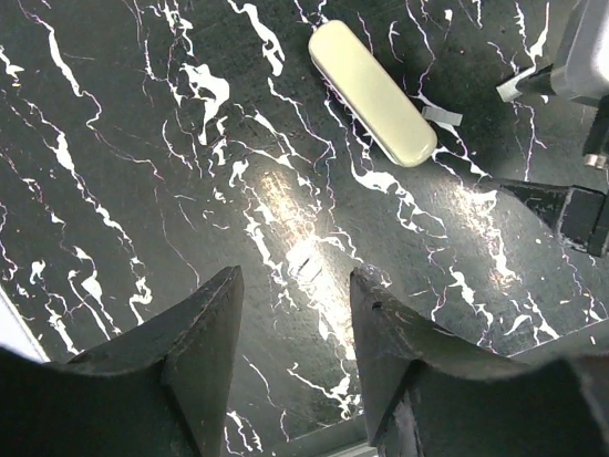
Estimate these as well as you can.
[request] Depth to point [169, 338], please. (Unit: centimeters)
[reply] 8.4cm
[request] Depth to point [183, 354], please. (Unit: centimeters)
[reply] 7.8cm
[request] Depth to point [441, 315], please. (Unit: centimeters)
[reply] 34.2cm
